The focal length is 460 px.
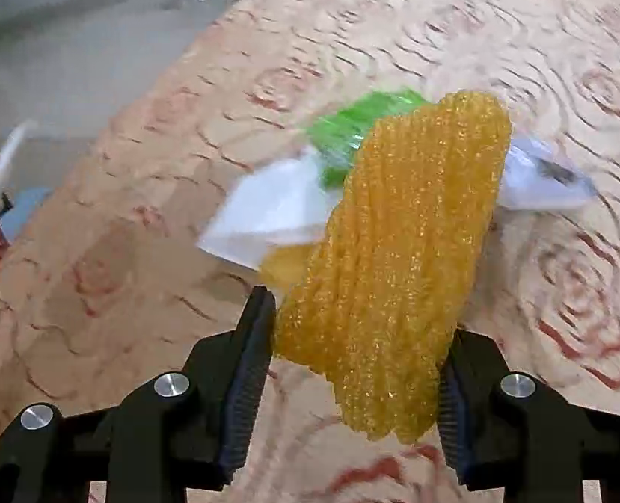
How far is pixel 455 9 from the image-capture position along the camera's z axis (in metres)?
0.384

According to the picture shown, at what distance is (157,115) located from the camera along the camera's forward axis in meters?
0.361

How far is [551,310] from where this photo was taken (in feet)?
0.610

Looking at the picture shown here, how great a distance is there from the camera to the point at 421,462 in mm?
161

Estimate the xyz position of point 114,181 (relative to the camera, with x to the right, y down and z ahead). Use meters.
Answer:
(-0.144, -0.047, 0.315)

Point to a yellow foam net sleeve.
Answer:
[401,258]

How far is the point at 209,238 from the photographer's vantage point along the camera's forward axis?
0.752ft

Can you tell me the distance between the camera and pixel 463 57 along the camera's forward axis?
326 mm

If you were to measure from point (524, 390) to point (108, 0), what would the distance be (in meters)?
2.824

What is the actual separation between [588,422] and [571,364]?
0.117m

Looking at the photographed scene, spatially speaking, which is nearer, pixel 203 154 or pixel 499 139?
pixel 499 139

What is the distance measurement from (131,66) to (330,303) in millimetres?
1630

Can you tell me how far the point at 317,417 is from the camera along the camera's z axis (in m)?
0.182

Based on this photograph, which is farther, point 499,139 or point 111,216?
point 111,216

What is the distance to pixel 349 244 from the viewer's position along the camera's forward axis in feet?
0.355

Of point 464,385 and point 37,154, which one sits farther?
point 37,154

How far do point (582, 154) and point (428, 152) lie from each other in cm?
19.6

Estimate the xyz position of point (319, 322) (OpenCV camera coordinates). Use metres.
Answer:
(0.002, 0.016, 0.103)
